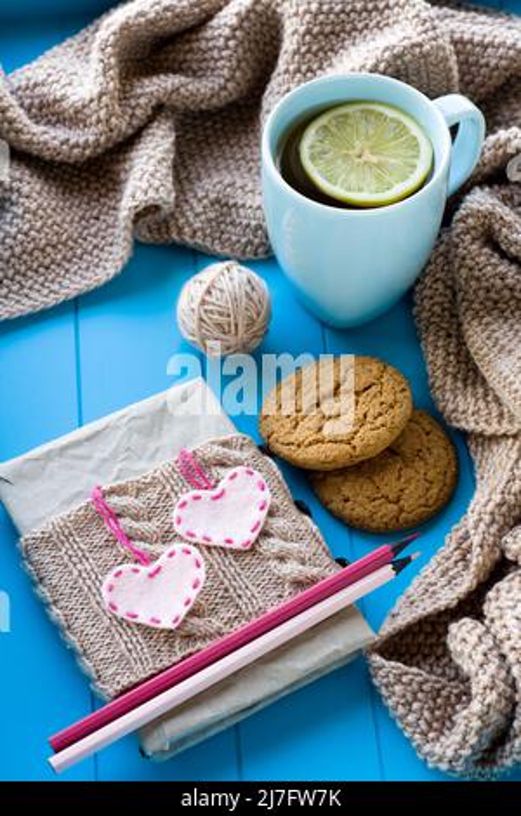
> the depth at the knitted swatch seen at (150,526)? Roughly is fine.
76 centimeters
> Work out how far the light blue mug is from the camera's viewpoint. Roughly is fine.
76 centimeters
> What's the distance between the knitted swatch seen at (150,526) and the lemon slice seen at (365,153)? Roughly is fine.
17 centimeters
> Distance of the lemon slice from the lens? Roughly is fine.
78 centimeters
